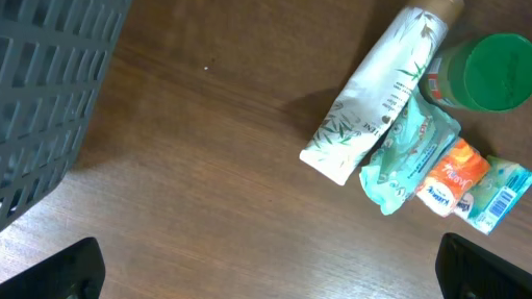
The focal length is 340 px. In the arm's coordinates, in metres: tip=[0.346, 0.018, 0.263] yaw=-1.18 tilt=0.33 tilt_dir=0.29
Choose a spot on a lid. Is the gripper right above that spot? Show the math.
Lid: at (502, 71)
Going straight down, the gripper lands at: (262, 134)
Gap right in the picture ~ 0.199 m
Gap up in the picture ~ 0.066 m
Picture right, in the arm's axes = (cos(yaw), sin(yaw)) = (cos(-1.18), sin(-1.18)) = (0.381, -0.925)
Picture up, in the arm's axes = (-sin(yaw), cos(yaw)) = (0.925, 0.381)
Move = gap right * picture right + gap up * picture up = 0.199 * (0.381, -0.925) + 0.066 * (0.925, 0.381) = (0.137, -0.159) m
Target = tip + move = (0.346, 0.018) + (0.137, -0.159) = (0.483, -0.141) m
Distance to move = sqrt(0.137**2 + (-0.159)**2) = 0.210 m
Lined up (within 0.02 m)? 0.210 >= 0.02, so no
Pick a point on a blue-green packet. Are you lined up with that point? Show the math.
Blue-green packet: at (423, 133)
Going straight down, the gripper lands at: (262, 134)
Gap right in the picture ~ 0.157 m
Gap up in the picture ~ 0.008 m
Picture right, in the arm's axes = (cos(yaw), sin(yaw)) = (cos(-1.18), sin(-1.18)) = (0.381, -0.925)
Picture up, in the arm's axes = (-sin(yaw), cos(yaw)) = (0.925, 0.381)
Move = gap right * picture right + gap up * picture up = 0.157 * (0.381, -0.925) + 0.008 * (0.925, 0.381) = (0.067, -0.142) m
Target = tip + move = (0.346, 0.018) + (0.067, -0.142) = (0.413, -0.124) m
Distance to move = sqrt(0.067**2 + (-0.142)**2) = 0.157 m
Lined up (within 0.02 m)? 0.157 >= 0.02, so no
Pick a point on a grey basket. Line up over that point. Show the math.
Grey basket: at (34, 0)
Going straight down, the gripper lands at: (262, 134)
Gap right in the picture ~ -0.119 m
Gap up in the picture ~ 0.091 m
Picture right, in the arm's axes = (cos(yaw), sin(yaw)) = (cos(-1.18), sin(-1.18)) = (0.381, -0.925)
Picture up, in the arm's axes = (-sin(yaw), cos(yaw)) = (0.925, 0.381)
Move = gap right * picture right + gap up * picture up = -0.119 * (0.381, -0.925) + 0.091 * (0.925, 0.381) = (0.039, 0.145) m
Target = tip + move = (0.346, 0.018) + (0.039, 0.145) = (0.385, 0.163) m
Distance to move = sqrt(0.039**2 + 0.145**2) = 0.150 m
Already lined up (within 0.02 m)? 0.150 >= 0.02, so no
